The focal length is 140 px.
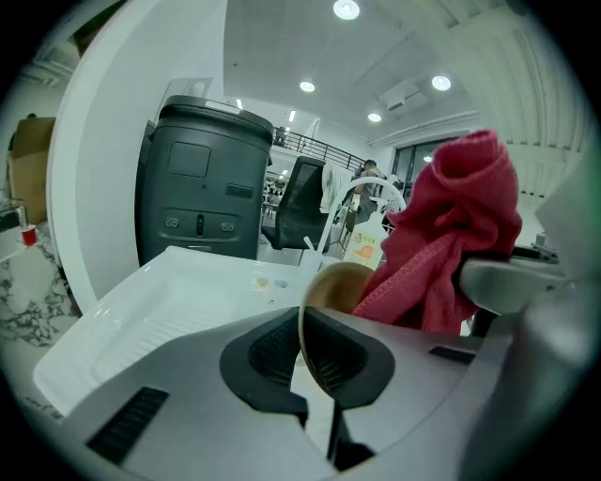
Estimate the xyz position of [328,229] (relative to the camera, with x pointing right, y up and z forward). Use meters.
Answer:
(0.076, 0.027, 0.390)

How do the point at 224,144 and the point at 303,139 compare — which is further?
the point at 303,139

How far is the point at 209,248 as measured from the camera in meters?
0.580

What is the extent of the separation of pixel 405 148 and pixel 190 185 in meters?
7.831

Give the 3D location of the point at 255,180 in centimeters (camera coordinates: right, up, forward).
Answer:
(-20.7, 27.0, 60.9)

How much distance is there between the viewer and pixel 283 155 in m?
5.111

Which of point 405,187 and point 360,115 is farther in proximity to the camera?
point 405,187

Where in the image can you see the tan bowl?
(336, 287)

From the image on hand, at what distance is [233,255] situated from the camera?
65.7 cm

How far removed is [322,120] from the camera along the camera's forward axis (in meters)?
4.893

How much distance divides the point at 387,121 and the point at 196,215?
7245 mm

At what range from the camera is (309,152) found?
5.376 meters

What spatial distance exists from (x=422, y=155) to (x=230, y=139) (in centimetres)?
699.4

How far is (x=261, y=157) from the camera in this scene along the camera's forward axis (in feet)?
1.928

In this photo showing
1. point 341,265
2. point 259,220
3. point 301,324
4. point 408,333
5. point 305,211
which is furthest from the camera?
point 305,211

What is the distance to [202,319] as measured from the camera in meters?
0.243

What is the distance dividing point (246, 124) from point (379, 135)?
24.551 feet

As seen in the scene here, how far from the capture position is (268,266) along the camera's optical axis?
0.451m
